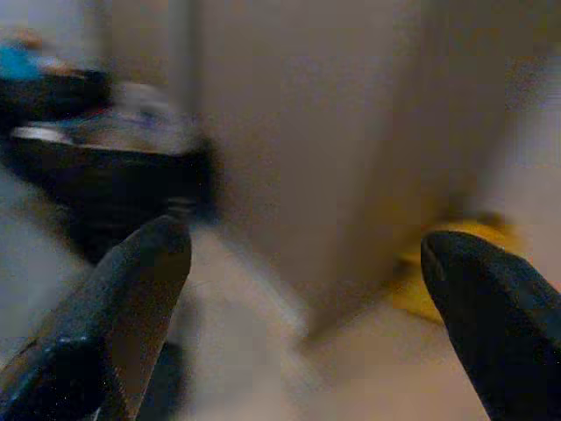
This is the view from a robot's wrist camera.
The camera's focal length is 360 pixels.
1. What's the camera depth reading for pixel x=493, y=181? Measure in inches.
36.7 in
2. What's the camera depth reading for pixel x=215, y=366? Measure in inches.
31.3 in
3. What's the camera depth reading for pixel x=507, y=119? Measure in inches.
32.0 in
